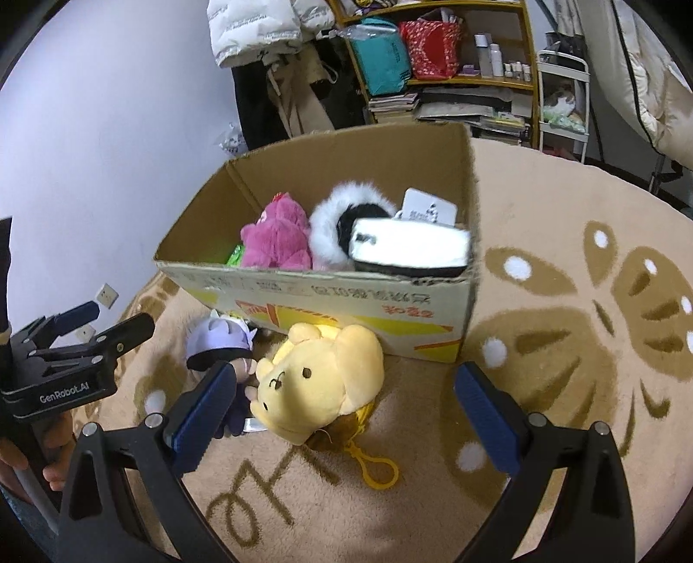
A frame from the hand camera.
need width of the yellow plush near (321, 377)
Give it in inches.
2.5in
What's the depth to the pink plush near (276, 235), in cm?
21.3cm
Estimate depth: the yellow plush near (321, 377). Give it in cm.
14.7cm
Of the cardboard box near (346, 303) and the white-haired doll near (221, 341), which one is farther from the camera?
The white-haired doll
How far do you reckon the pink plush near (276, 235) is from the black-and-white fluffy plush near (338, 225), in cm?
7.9cm
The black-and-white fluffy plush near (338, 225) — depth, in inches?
6.1in
